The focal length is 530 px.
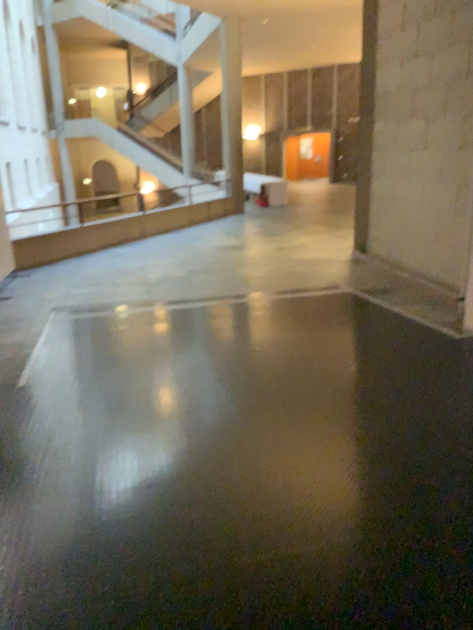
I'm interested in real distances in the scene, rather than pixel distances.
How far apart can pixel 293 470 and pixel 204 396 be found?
1073 millimetres

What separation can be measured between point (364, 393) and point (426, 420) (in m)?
0.48

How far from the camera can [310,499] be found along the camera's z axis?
2.37 m

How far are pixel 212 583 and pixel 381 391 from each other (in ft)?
6.21

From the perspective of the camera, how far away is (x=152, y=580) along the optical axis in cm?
193

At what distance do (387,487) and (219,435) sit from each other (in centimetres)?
97

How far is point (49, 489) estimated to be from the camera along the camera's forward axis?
100.0 inches

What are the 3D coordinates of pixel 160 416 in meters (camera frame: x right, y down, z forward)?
(-0.47, 0.67, 3.28)

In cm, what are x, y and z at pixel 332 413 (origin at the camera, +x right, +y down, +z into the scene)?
(58, 63, 319)

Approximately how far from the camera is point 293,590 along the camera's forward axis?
185 centimetres

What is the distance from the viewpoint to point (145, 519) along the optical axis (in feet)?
7.50

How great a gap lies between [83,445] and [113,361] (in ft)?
4.43

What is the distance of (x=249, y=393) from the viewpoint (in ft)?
11.6

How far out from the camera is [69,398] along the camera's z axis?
11.9 ft

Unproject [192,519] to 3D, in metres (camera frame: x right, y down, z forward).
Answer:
(-0.19, 0.91, 2.28)

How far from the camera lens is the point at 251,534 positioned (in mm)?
2162

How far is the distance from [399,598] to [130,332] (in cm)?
352

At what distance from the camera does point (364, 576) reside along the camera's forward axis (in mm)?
1906
